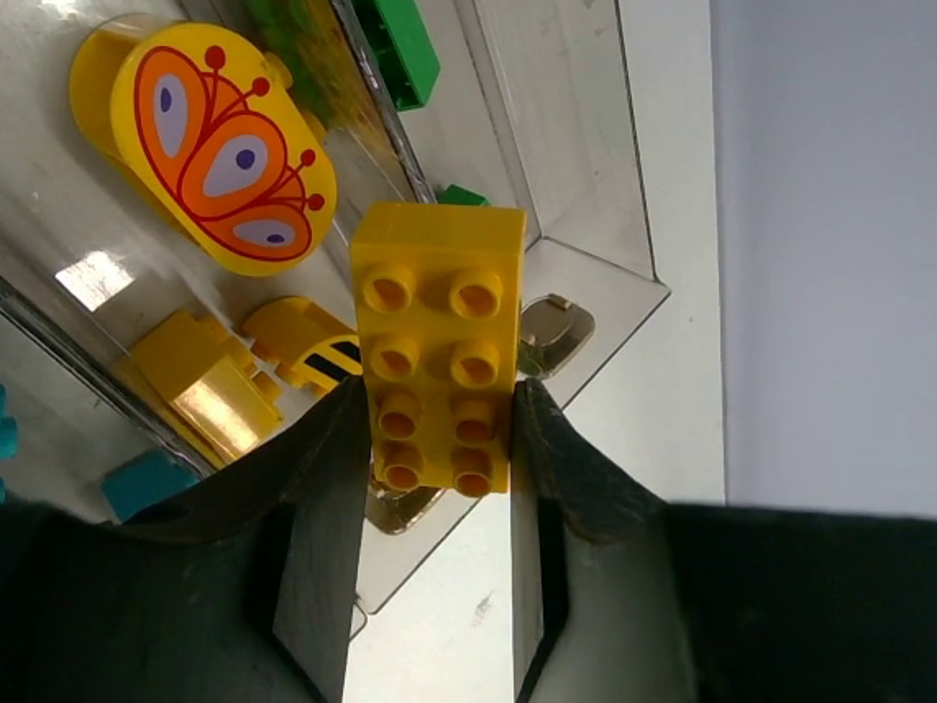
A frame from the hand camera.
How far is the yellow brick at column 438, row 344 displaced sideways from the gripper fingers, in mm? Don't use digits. Two millimetres to the right
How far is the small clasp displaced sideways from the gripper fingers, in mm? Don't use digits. Forty-three millimetres to the right
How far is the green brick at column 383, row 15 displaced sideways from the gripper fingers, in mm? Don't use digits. Twelve millimetres to the left
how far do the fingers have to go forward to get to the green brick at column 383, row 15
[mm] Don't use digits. Seventy-one millimetres
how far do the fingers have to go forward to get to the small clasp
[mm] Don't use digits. Seventy-six millimetres
